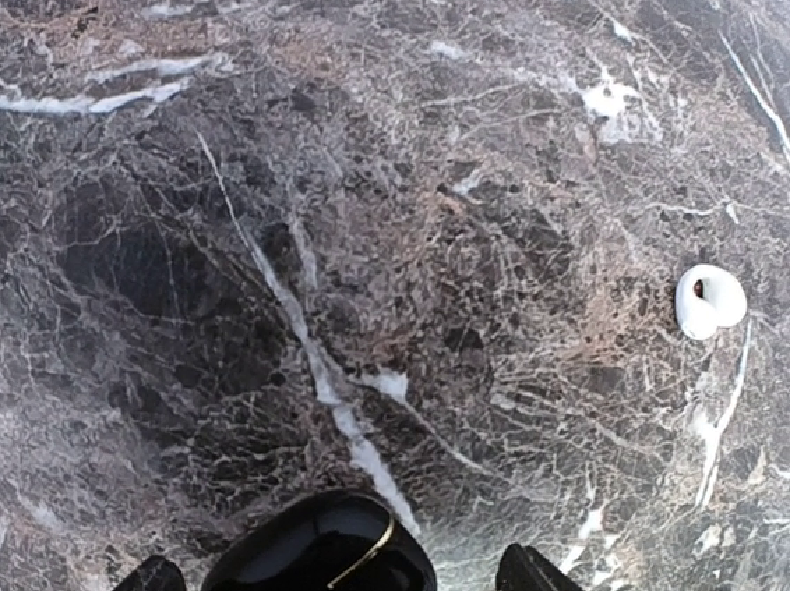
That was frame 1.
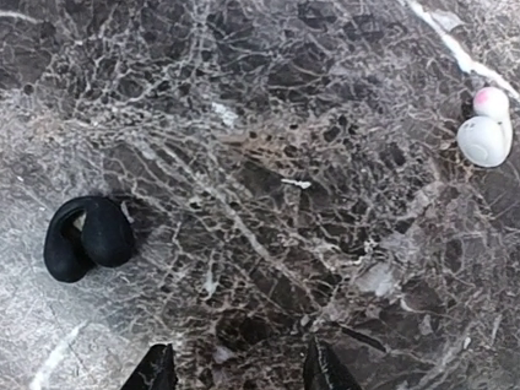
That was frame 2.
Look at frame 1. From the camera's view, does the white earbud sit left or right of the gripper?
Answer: right
